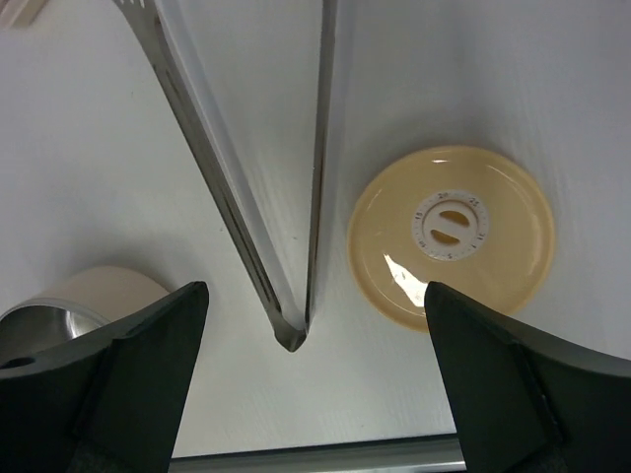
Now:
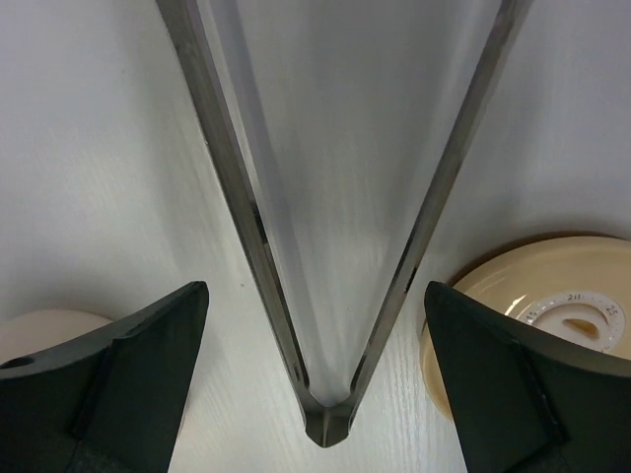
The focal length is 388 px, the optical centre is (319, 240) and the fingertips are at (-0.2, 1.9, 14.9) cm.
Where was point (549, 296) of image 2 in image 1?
[426, 196]
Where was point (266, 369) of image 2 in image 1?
[248, 299]
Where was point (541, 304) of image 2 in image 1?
[423, 205]
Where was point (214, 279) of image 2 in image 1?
[203, 231]
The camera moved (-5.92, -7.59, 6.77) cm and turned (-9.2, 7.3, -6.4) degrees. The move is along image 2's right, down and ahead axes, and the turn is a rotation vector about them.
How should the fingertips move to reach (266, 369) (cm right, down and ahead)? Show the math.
Same point in image 1: (248, 299)
Lens distortion: small
Without the rotation = (248, 299) rotated by (9.2, -7.3, 6.4) degrees = (194, 226)
Parallax in y = 226 - 369 = -143 px
Pixels from centre = 226 - 240 = -14 px
Depth = (focal length * move down - pixels from centre * move ahead) / parallax = (388 * (-7.59) - (-14) * 6.77) / (-143) = (-2944.92 - (-94.78)) / (-143) = -2850.14 / (-143) = 19.9 cm
Right of the camera = (x - centre x) * depth / focal length = (266 - 319) * 19.9 / 388 = -2.7 cm
Down from the camera = (y - centre y) * depth / focal length = (369 - 240) * 19.9 / 388 = 6.6 cm
From the fingertips = (right, down, depth) - fingertips = (-2.7, 6.6, 19.9) - (-0.2, 1.9, 14.9) = (-2.5, 4.7, 5.0) cm
Between the fingers? no
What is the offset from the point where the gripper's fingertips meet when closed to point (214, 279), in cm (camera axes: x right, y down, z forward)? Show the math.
Same point in image 1: (203, 231)
Lens distortion: small
Without the rotation = (203, 231) rotated by (9.2, -7.3, 6.4) degrees = (149, 149)
Parallax in y = 149 - 279 = -130 px
Pixels from centre = 149 - 240 = -91 px
Depth = (focal length * move down - pixels from centre * move ahead) / parallax = (388 * (-7.59) - (-91) * 6.77) / (-130) = (-2944.92 - (-616.07)) / (-130) = -2328.85 / (-130) = 17.9 cm
Right of the camera = (x - centre x) * depth / focal length = (214 - 319) * 17.9 / 388 = -4.8 cm
Down from the camera = (y - centre y) * depth / focal length = (279 - 240) * 17.9 / 388 = 1.8 cm
From the fingertips = (right, down, depth) - fingertips = (-4.8, 1.8, 17.9) - (-0.2, 1.9, 14.9) = (-4.6, -0.1, 3.0) cm
Between the fingers? no
